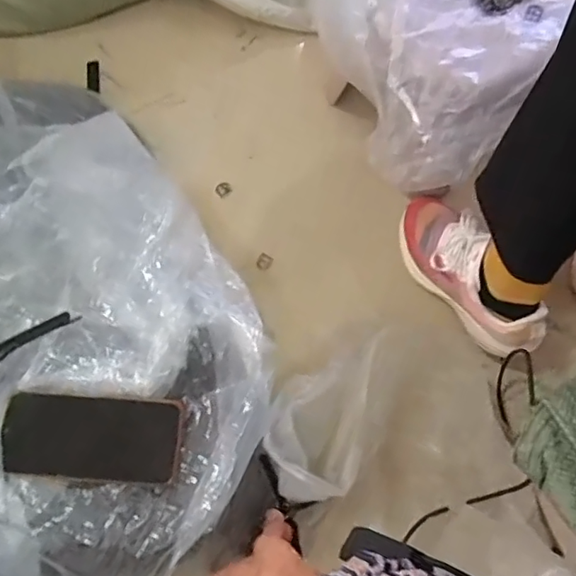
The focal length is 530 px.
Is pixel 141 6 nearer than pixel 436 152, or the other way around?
pixel 436 152

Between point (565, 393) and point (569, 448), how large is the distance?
4.6 centimetres

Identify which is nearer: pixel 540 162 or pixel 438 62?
pixel 540 162

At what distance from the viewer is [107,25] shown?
815 mm

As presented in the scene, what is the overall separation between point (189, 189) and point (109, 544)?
46.6 cm

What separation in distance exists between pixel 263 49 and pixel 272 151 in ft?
0.55

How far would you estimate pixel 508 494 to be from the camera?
21.71 inches

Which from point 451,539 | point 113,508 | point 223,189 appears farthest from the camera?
point 223,189

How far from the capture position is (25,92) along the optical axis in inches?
27.62

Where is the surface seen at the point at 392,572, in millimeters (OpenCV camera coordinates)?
(71, 193, 359)

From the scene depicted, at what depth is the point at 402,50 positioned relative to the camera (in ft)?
1.87

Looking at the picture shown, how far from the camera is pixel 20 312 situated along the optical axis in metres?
0.53

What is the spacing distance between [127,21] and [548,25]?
1.942ft

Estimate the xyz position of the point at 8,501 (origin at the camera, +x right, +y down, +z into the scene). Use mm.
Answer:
(-255, 194, 482)

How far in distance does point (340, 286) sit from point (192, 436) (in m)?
0.30

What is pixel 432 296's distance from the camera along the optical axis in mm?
694

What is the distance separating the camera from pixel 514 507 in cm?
53.7

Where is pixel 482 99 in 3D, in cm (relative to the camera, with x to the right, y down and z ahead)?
(20.6, -19.9, 55.9)

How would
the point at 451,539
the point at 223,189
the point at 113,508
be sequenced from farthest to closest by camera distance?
the point at 223,189 > the point at 451,539 > the point at 113,508

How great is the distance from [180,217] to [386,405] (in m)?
0.32

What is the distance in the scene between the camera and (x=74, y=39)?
2.698 feet

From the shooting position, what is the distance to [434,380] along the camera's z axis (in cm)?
64.9

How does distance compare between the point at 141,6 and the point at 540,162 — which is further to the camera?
the point at 141,6
